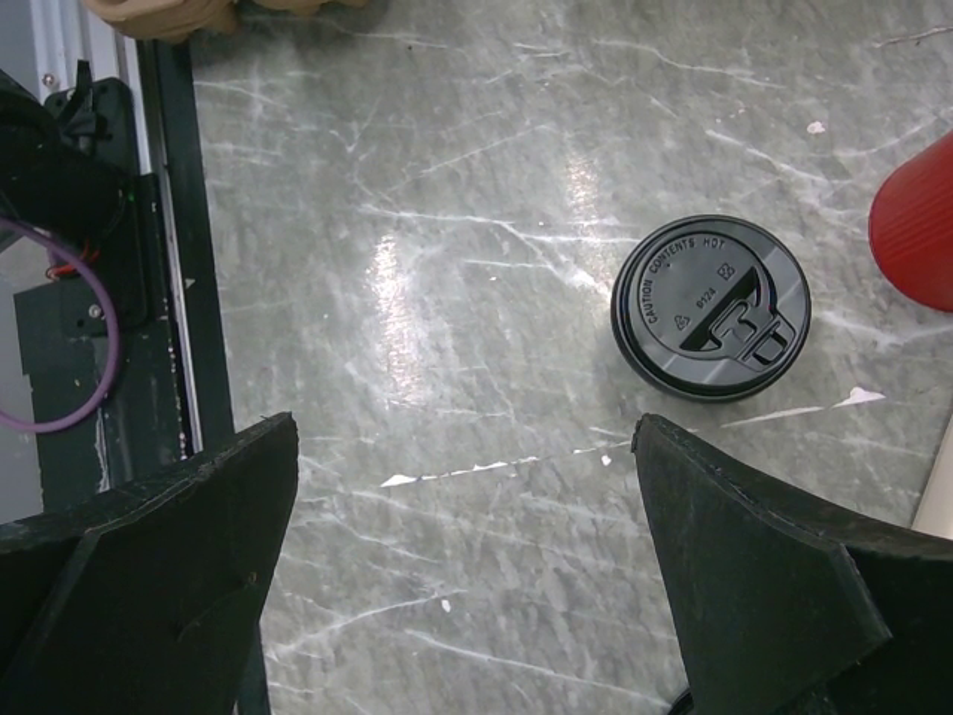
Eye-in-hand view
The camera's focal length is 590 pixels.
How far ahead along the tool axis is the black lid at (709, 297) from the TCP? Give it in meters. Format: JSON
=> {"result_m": 0.113}
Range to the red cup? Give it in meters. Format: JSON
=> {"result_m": 0.327}
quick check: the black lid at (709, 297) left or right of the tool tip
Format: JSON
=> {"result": "right"}
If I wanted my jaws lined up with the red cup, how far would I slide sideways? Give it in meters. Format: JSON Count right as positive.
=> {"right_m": 0.244}
